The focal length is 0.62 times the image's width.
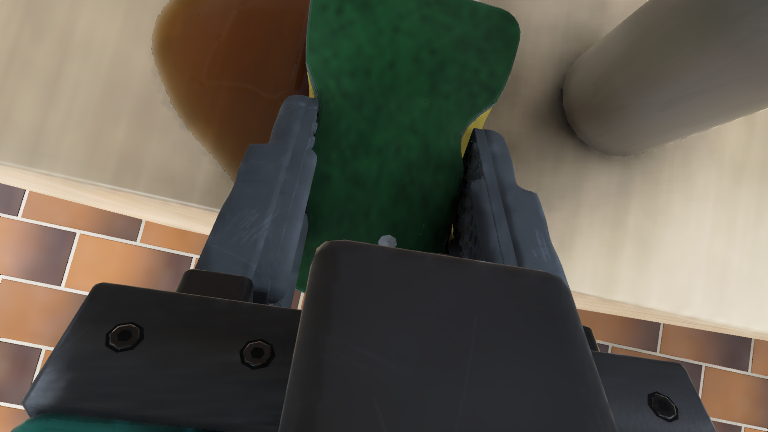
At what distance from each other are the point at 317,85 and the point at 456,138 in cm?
4.4

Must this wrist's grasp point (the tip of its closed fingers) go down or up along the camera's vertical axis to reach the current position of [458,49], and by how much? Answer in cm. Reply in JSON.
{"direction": "up", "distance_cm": 2.9}

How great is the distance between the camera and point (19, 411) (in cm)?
81.6

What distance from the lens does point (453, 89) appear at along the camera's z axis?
0.14 m

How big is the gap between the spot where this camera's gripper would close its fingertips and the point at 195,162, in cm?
6.6

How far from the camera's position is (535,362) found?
0.159ft

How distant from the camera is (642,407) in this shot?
0.07 m

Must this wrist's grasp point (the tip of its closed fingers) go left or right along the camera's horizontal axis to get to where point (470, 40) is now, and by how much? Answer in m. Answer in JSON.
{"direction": "right", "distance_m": 0.024}

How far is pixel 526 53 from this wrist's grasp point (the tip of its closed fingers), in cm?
7.2

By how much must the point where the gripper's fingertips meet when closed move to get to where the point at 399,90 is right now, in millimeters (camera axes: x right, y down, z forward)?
(3, -16, -14)

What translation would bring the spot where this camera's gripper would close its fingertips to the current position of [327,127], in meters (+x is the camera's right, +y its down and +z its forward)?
(-0.018, -0.004, -0.016)

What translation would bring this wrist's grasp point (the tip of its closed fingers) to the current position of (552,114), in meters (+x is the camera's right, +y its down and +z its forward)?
(0.062, -0.017, 0.026)

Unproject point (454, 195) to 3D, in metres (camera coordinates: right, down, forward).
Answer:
(0.021, -0.006, 0.144)

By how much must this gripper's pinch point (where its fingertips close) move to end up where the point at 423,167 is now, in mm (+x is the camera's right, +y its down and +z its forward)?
(10, 7, -15)

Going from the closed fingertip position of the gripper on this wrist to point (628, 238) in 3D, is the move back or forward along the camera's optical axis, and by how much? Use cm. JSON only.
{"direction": "forward", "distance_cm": 2.5}

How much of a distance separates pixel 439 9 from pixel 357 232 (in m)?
0.07

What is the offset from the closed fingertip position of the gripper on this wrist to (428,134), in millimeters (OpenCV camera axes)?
(11, -3, -14)

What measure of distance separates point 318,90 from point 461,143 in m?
0.05

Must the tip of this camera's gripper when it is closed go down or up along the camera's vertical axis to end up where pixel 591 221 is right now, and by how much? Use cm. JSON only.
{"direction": "down", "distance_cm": 2.3}

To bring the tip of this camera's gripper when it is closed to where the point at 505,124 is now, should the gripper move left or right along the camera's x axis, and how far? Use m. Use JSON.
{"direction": "right", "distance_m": 0.043}
